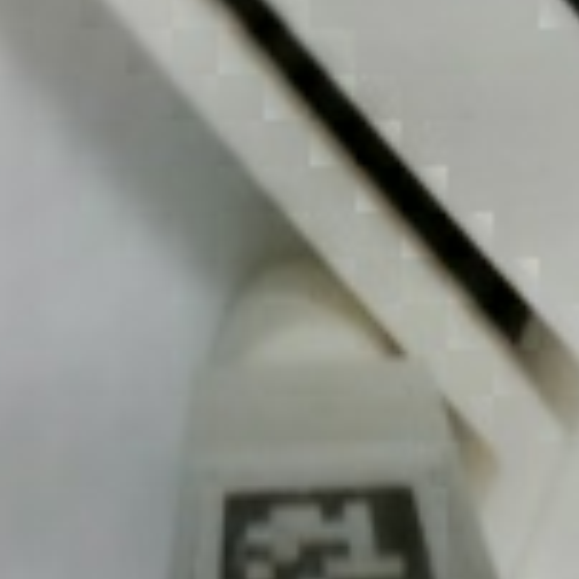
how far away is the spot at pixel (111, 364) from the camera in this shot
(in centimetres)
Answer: 14.6 cm
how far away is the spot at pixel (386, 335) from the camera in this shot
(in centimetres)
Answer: 12.6 cm
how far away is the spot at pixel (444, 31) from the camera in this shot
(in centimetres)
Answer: 11.7 cm
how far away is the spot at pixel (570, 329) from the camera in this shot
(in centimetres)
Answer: 12.1 cm
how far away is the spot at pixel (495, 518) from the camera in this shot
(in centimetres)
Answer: 12.5 cm
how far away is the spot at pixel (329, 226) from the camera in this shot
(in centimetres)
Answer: 12.0 cm
